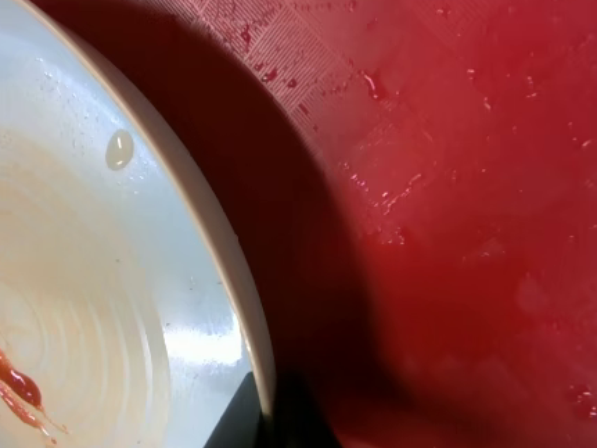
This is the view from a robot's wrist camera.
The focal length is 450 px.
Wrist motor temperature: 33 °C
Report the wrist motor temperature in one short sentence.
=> The wrist motor temperature is 33 °C.
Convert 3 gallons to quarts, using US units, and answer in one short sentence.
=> Three US gallons equal 12 quarts.
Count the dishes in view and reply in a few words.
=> Just one dish.
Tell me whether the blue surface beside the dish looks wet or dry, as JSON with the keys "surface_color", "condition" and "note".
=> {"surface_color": "red", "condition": "wet", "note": "The surface beside the dish is red, not blue."}
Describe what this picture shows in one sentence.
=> A pale, round dish with a reddish smear and some residue on it sits at the left, over a wet red surface, with a dark gripper tip at the bottom edge.
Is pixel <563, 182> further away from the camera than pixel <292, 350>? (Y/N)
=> N
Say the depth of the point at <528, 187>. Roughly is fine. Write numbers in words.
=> seven centimetres
